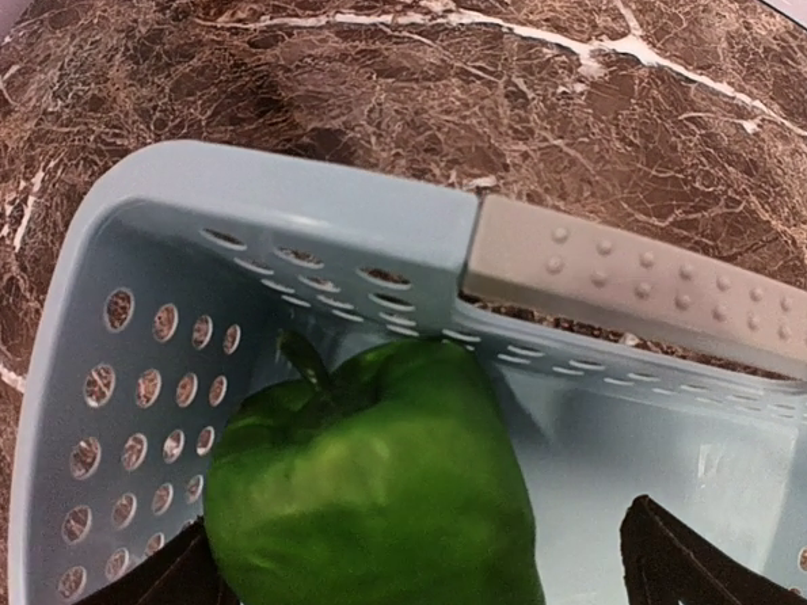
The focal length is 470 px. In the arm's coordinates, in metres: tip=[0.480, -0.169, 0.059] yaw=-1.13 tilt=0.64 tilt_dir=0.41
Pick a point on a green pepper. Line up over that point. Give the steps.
Green pepper: at (366, 489)
Where the gripper would land: (433, 533)
Error right in the picture ~ -0.011 m
Error up in the picture ~ 0.017 m
Picture right, in the arm's axes = (cos(yaw), sin(yaw)) = (cos(-1.13), sin(-1.13)) = (0.427, -0.904)
Picture up, in the arm's axes = (-sin(yaw), cos(yaw)) = (0.904, 0.427)
Move = error right * picture right + error up * picture up = -0.011 * (0.427, -0.904) + 0.017 * (0.904, 0.427) = (0.011, 0.017) m
New position = tip + move = (0.480, -0.169) + (0.011, 0.017) = (0.491, -0.152) m
Length of the move = sqrt(0.011**2 + 0.017**2) = 0.02025 m
Already lined up (within 0.02 m)? 0.02025 >= 0.02, so no
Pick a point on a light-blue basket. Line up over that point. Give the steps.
Light-blue basket: at (248, 216)
Where the gripper would land: (433, 533)
Error right in the picture ~ -0.026 m
Error up in the picture ~ 0.057 m
Picture right, in the arm's axes = (cos(yaw), sin(yaw)) = (cos(-1.13), sin(-1.13)) = (0.427, -0.904)
Picture up, in the arm's axes = (-sin(yaw), cos(yaw)) = (0.904, 0.427)
Move = error right * picture right + error up * picture up = -0.026 * (0.427, -0.904) + 0.057 * (0.904, 0.427) = (0.040, 0.048) m
New position = tip + move = (0.480, -0.169) + (0.040, 0.048) = (0.520, -0.121) m
Length of the move = sqrt(0.040**2 + 0.048**2) = 0.062 m
Already lined up (within 0.02 m)? 0.062 >= 0.02, so no
